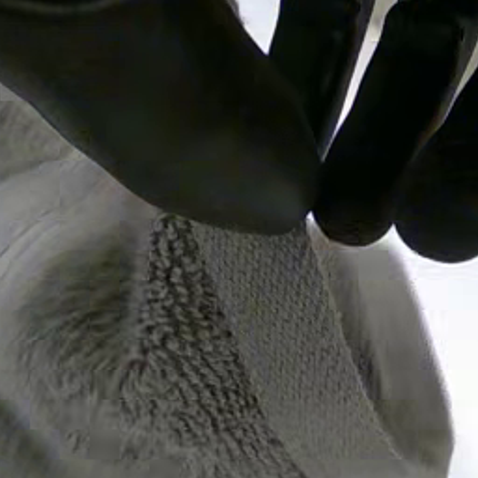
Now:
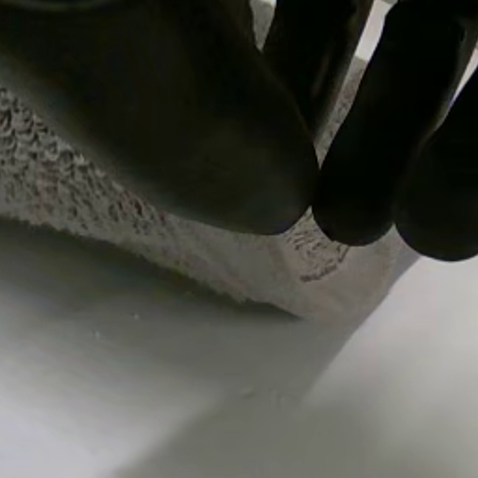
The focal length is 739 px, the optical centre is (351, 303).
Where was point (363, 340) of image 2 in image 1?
out of view
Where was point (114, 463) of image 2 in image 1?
out of view
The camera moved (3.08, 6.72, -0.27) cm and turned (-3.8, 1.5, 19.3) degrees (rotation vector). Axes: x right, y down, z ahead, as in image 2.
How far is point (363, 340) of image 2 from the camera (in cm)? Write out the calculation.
Match in image 1: out of view, so can't triangulate
Depth: about 23.2 cm
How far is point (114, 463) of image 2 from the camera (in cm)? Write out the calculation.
Match in image 1: out of view, so can't triangulate
Depth: about 16.2 cm
